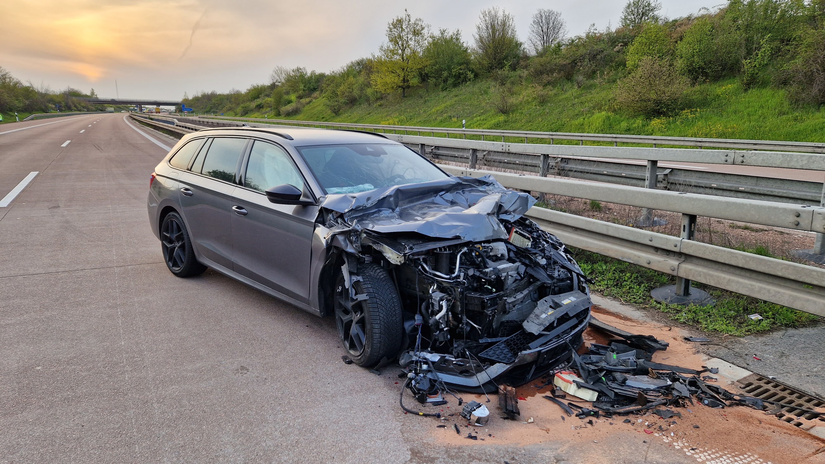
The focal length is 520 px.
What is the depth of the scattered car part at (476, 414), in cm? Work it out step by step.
Opposite edges: (463, 406), (488, 419)
True span ~ 17.2 cm
Span in pixels = sqrt((488 - 463)**2 + (419 - 406)**2) = 28 px
Depth = focal length * true span / span in pixels = 520 * 17.2 / 28 = 319.4 cm
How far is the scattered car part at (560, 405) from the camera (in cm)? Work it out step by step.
Opposite edges: (546, 395), (572, 415)
True span ~ 21.0 cm
Span in pixels = sqrt((572 - 546)**2 + (415 - 395)**2) = 33 px
Depth = focal length * true span / span in pixels = 520 * 21.0 / 33 = 330.9 cm
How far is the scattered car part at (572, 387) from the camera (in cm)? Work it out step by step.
Opposite edges: (555, 373), (596, 399)
True span ~ 32.0 cm
Span in pixels = sqrt((596 - 555)**2 + (399 - 373)**2) = 49 px
Depth = focal length * true span / span in pixels = 520 * 32.0 / 49 = 339.6 cm
